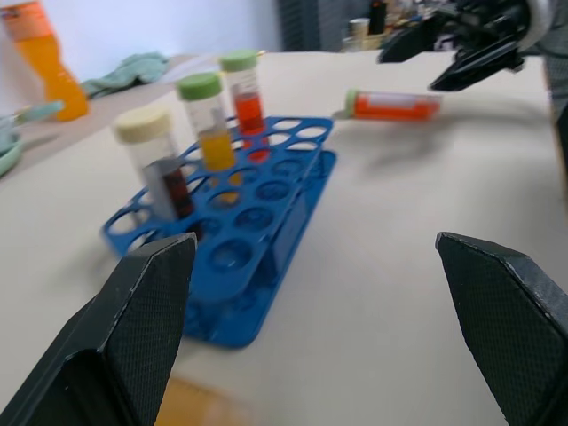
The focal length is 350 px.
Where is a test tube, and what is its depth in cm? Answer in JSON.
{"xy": [143, 129], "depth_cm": 20.3}
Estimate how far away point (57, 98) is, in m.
0.59
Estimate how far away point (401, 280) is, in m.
0.23
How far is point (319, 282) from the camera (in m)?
0.24
